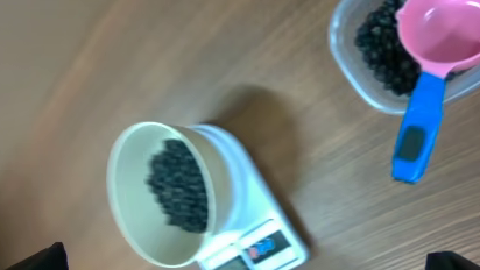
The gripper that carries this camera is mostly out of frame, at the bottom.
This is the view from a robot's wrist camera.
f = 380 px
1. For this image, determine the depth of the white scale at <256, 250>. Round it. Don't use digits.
forty-six centimetres
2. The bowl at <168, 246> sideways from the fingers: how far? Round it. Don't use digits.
left by ten centimetres
